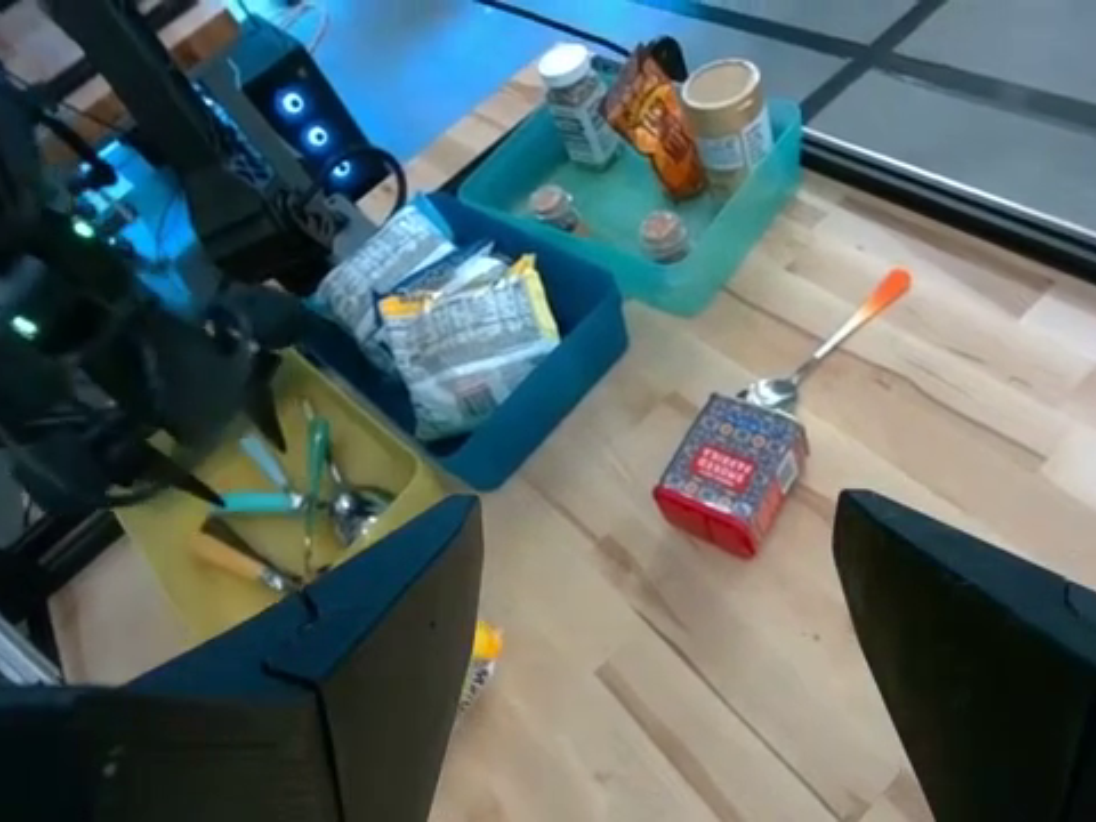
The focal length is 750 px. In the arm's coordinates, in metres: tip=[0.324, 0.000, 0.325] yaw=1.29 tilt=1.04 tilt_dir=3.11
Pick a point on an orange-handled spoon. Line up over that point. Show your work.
Orange-handled spoon: at (772, 391)
Going straight down, the gripper lands at: (887, 816)
Error right in the picture ≈ -0.021 m
Error up in the picture ≈ 0.256 m
Picture right, in the arm's axes = (cos(yaw), sin(yaw)) = (cos(1.29), sin(1.29)) = (0.277, 0.961)
Picture up, in the arm's axes = (-sin(yaw), cos(yaw)) = (-0.961, 0.277)
Move = error right × picture right + error up × picture up = -0.021 × (0.277, 0.961) + 0.256 × (-0.961, 0.277) = (-0.252, 0.051) m
Goal = tip + move = (0.324, 0.000) + (-0.252, 0.051) = (0.072, 0.051) m
Length of the move = √((-0.252)² + 0.051²) = 0.257 m
Lined up before moving (within 0.02 m)? 0.257 ≥ 0.02, so no
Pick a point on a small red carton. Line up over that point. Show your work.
Small red carton: at (736, 464)
Going straight down, the gripper lands at: (887, 816)
Error right in the picture ≈ -0.045 m
Error up in the picture ≈ 0.185 m
Picture right, in the arm's axes = (cos(yaw), sin(yaw)) = (cos(1.29), sin(1.29)) = (0.277, 0.961)
Picture up, in the arm's axes = (-sin(yaw), cos(yaw)) = (-0.961, 0.277)
Move = error right × picture right + error up × picture up = -0.045 × (0.277, 0.961) + 0.185 × (-0.961, 0.277) = (-0.190, 0.008) m
Goal = tip + move = (0.324, 0.000) + (-0.190, 0.008) = (0.134, 0.008) m
Length of the move = √((-0.190)² + 0.008²) = 0.190 m
Lined up before moving (within 0.02 m)? 0.190 ≥ 0.02, so no
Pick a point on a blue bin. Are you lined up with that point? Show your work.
Blue bin: at (482, 455)
Going straight down, the gripper lands at: (887, 816)
Error right in the picture ≈ -0.217 m
Error up in the picture ≈ 0.225 m
Picture right, in the arm's axes = (cos(yaw), sin(yaw)) = (cos(1.29), sin(1.29)) = (0.277, 0.961)
Picture up, in the arm's axes = (-sin(yaw), cos(yaw)) = (-0.961, 0.277)
Move = error right × picture right + error up × picture up = -0.217 × (0.277, 0.961) + 0.225 × (-0.961, 0.277) = (-0.276, -0.146) m
Goal = tip + move = (0.324, 0.000) + (-0.276, -0.146) = (0.048, -0.146) m
Length of the move = √((-0.276)² + (-0.146)²) = 0.312 m
Lined up (within 0.02 m)? 0.312 ≥ 0.02, so no
